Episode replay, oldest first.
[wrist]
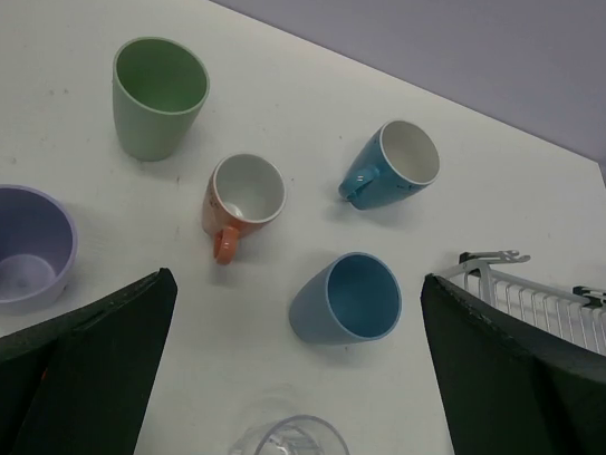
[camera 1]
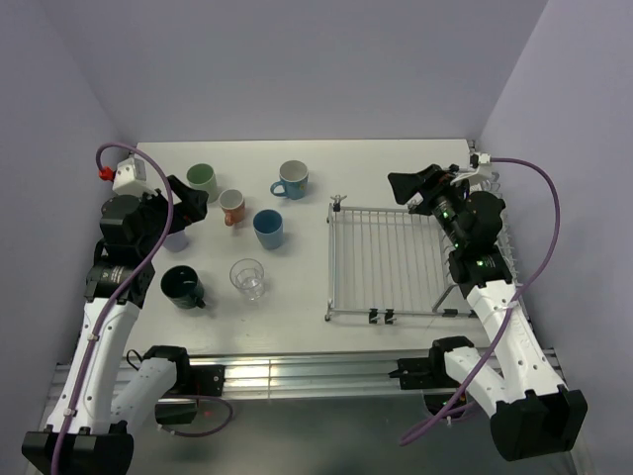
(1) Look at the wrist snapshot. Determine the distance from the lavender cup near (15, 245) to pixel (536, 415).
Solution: approx. 38.7 centimetres
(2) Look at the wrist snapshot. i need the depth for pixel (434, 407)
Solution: approx. 48.9 centimetres
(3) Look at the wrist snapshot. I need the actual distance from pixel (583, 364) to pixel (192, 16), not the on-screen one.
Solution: approx. 57.5 centimetres
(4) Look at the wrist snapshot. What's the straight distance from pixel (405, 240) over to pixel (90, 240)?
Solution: approx. 36.3 centimetres
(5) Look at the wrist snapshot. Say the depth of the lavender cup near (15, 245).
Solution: approx. 35.0 centimetres
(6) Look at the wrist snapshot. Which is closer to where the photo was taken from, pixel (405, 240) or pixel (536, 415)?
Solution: pixel (536, 415)
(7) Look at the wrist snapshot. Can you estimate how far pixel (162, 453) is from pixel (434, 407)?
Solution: approx. 29.7 centimetres
